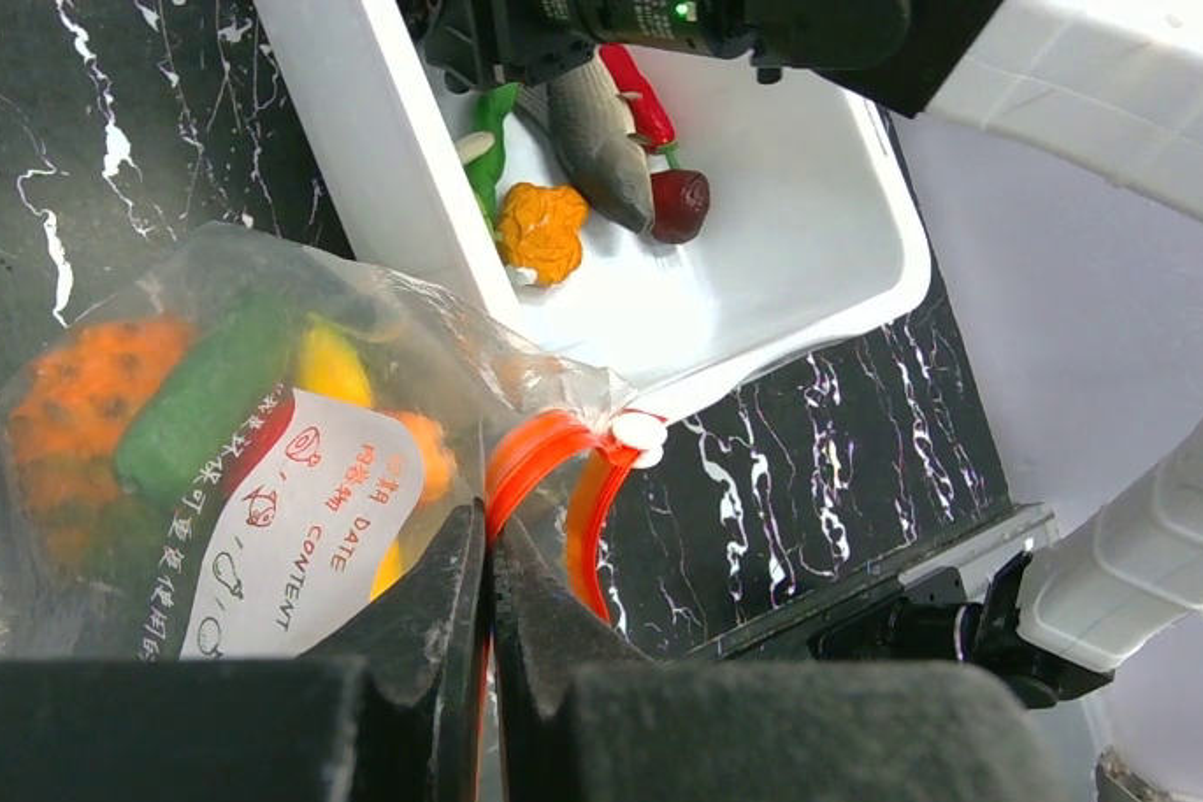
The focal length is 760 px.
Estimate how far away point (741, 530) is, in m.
0.534
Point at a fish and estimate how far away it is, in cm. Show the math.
Location: (575, 106)
Endpoints: (565, 171), (634, 125)
Span in pixels = sqrt((634 - 565)^2 + (171 - 125)^2) = 83 px
Real span ≈ 5.5 cm
Depth = focal length * real span / span in pixels = 760 * 5.5 / 83 = 50.4 cm
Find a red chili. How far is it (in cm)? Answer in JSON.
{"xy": [652, 123], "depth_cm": 51.7}
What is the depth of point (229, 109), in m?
0.400
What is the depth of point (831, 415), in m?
0.610
